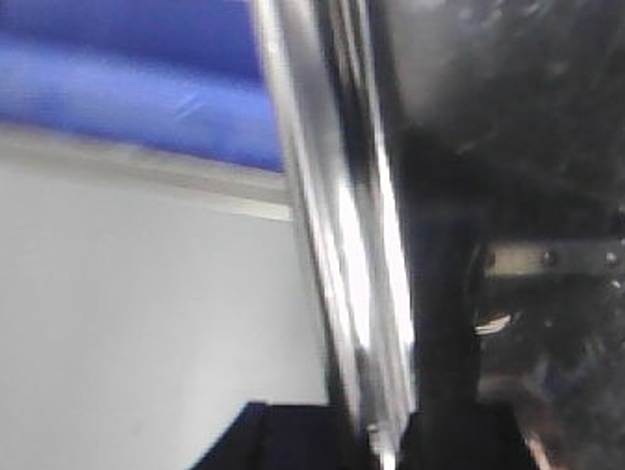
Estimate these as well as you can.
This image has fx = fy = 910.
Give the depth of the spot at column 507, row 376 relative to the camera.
Approximately 147 millimetres.
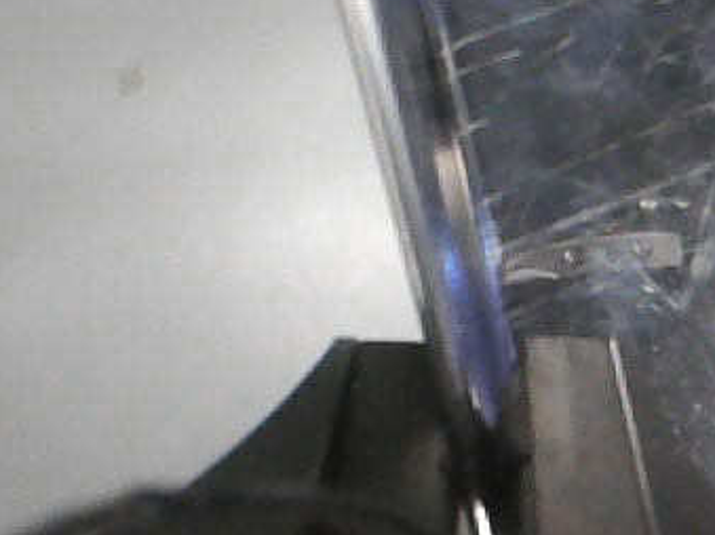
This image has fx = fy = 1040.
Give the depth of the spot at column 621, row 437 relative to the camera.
Approximately 100 millimetres.
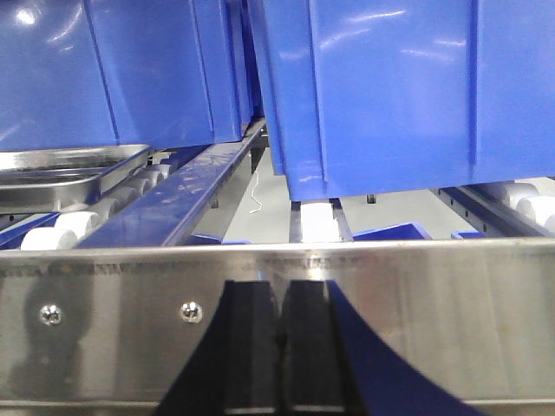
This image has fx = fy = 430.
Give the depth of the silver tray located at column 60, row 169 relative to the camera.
Approximately 485 millimetres.
